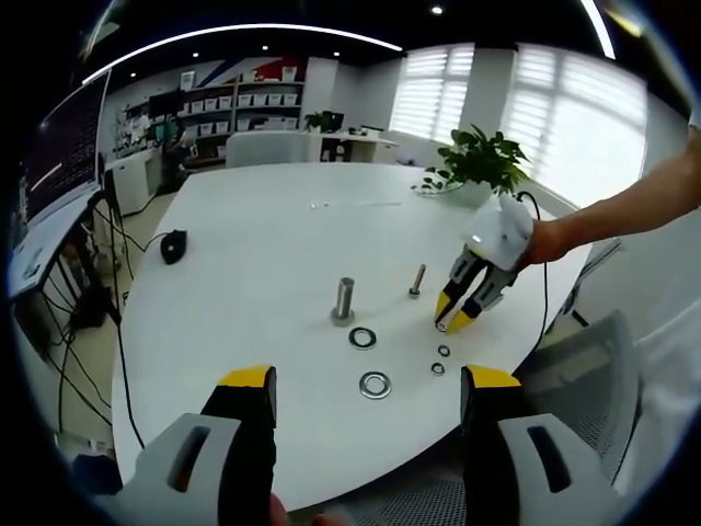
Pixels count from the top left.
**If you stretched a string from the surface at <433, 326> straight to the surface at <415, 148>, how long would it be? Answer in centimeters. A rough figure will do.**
My estimate is 368 cm.

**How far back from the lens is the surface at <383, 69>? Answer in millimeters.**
Looks like 3388 mm.

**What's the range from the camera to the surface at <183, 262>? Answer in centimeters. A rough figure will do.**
I'd say 35 cm.

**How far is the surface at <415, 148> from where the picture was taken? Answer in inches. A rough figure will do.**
Roughly 131 in.

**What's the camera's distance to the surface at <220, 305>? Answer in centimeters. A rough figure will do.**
Maybe 29 cm.

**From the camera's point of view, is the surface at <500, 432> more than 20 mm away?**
Yep.

